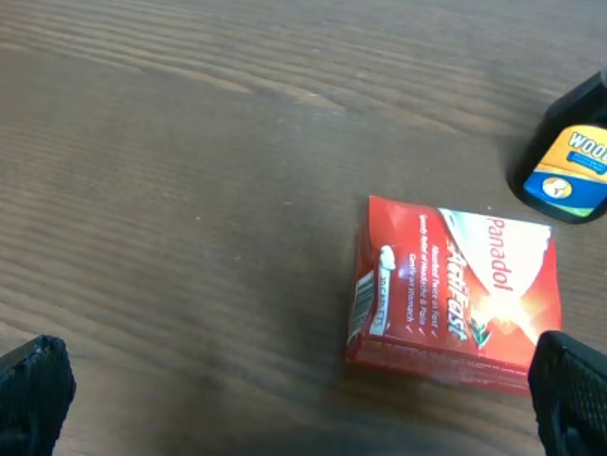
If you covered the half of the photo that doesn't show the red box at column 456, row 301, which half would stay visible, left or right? right
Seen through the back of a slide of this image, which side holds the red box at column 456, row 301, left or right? left
